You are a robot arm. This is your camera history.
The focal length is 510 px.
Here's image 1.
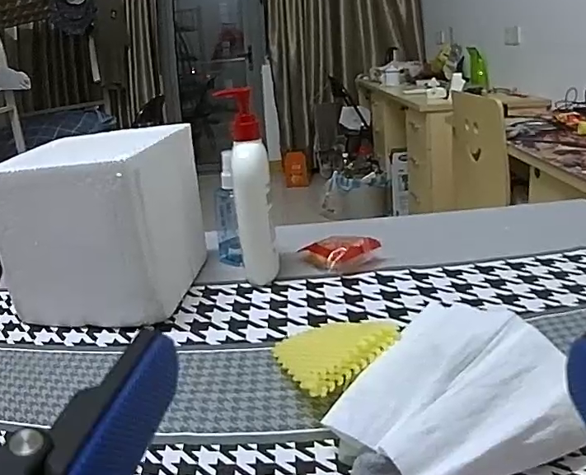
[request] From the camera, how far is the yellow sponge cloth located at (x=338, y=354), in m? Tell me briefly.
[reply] About 0.31 m.
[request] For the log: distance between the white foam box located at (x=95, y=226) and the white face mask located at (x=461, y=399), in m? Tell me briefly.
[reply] roughly 0.33 m
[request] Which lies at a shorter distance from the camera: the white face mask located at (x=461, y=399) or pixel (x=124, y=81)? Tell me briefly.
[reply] The white face mask located at (x=461, y=399) is nearer.
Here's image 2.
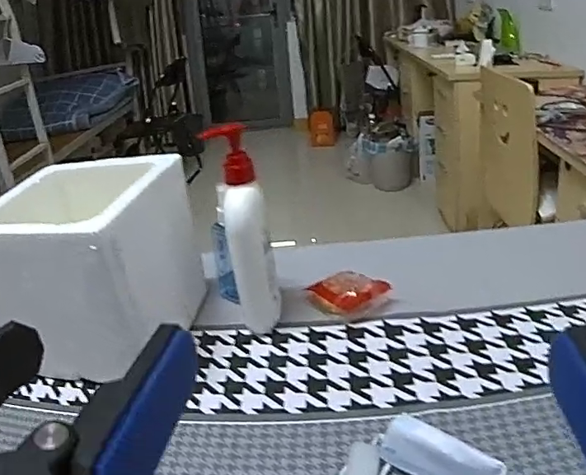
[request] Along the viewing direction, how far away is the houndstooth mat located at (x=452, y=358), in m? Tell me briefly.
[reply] Its depth is about 0.42 m.
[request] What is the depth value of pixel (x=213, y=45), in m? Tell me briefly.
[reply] 3.87 m from the camera.
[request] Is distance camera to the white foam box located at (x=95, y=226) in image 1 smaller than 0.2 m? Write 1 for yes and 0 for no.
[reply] 0
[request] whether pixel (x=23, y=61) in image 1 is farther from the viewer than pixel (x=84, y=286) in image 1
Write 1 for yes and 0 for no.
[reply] 1
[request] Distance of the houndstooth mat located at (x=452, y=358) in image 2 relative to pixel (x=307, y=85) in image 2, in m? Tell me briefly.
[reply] Somewhere around 3.61 m.
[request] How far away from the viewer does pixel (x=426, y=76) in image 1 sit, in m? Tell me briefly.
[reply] It's about 2.89 m away.
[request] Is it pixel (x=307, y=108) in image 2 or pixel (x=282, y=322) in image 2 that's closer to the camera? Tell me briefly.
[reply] Pixel (x=282, y=322) in image 2, it seems.
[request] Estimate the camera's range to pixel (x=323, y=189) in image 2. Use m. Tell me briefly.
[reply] Somewhere near 2.80 m.
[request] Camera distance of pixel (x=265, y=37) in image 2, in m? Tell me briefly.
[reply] Estimated at 3.82 m.
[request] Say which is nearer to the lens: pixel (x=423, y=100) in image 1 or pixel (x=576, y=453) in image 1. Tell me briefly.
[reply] That's pixel (x=576, y=453) in image 1.
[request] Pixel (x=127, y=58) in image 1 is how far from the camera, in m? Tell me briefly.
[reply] 3.68 m, roughly.
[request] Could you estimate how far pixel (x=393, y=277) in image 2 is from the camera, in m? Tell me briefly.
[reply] I'd estimate 0.55 m.
